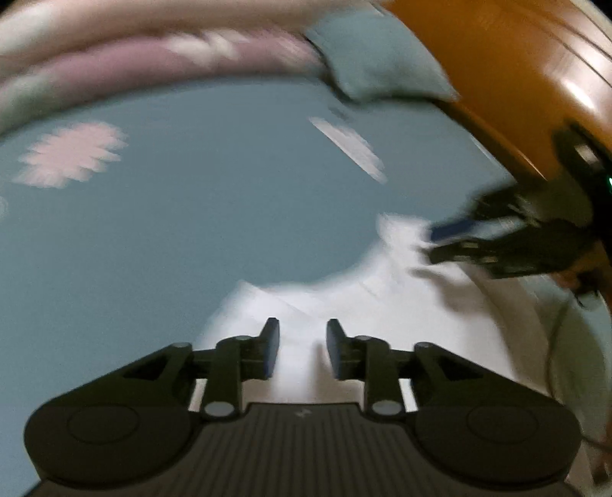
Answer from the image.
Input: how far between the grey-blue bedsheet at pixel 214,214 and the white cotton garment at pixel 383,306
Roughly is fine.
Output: Measured point to point, the grey-blue bedsheet at pixel 214,214 and the white cotton garment at pixel 383,306 are 17 centimeters apart.
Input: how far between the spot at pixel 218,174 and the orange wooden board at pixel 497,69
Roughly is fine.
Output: Measured point to point, the spot at pixel 218,174 and the orange wooden board at pixel 497,69 are 80 centimeters apart.
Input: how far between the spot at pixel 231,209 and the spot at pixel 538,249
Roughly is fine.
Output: Measured point to point, the spot at pixel 231,209 and the spot at pixel 538,249 are 26 centimeters apart.
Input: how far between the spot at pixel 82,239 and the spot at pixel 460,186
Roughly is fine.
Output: Measured point to point, the spot at pixel 82,239 and the spot at pixel 460,186 are 53 centimeters apart.
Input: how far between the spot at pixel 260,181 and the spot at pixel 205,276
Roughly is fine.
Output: Measured point to point, the spot at pixel 260,181 and the spot at pixel 205,276 are 13 centimeters apart.
